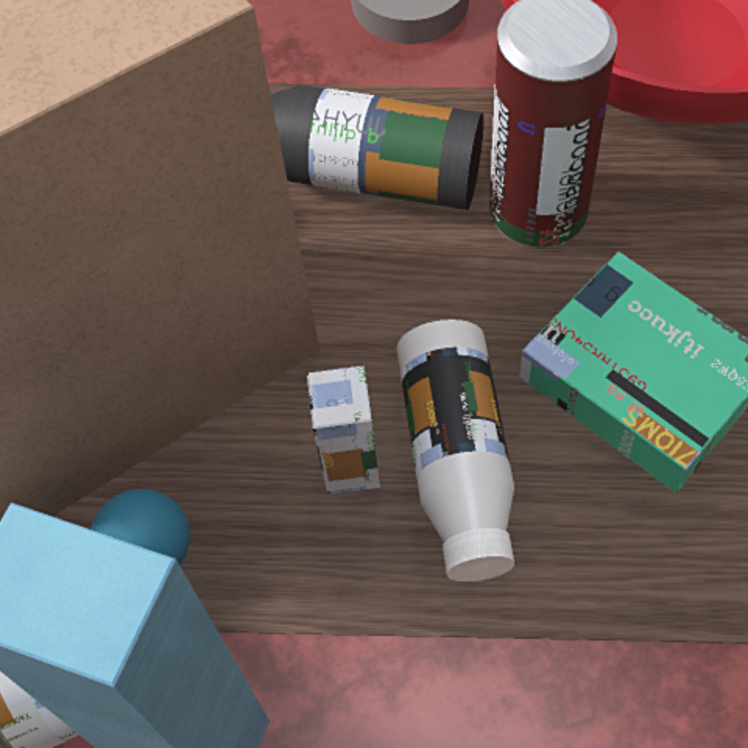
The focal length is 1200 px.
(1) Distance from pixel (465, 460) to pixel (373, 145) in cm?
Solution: about 18.0 cm
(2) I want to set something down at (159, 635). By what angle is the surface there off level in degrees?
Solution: about 90°
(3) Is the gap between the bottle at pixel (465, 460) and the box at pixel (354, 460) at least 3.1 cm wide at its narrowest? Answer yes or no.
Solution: no
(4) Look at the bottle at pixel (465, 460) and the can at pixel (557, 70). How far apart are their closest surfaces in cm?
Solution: about 7.0 cm
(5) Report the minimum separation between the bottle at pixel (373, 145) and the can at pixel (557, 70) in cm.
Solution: about 1.0 cm
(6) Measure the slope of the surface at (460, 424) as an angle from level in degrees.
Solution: about 2°
